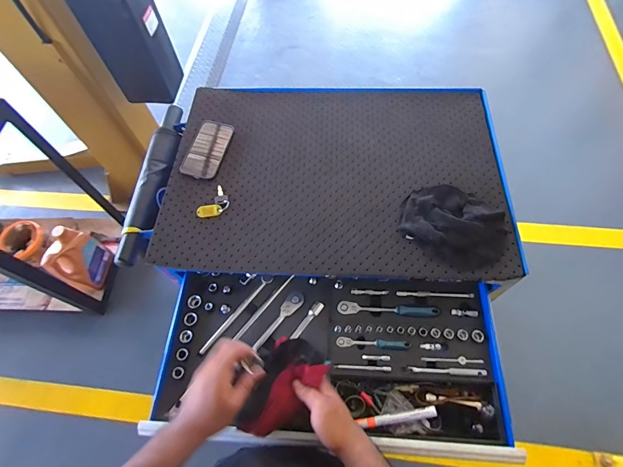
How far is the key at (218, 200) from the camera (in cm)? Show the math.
Edges: (222, 189), (197, 217)
Physical size ≈ 7.5 cm
Size in pixels = √((222 − 197)² + (217 − 189)²) = 38 px
Focal length ≈ 350 px
Distance from the camera = focal length × physical size / size in pixels = 350 × 7.5 / 38 = 69.1 cm
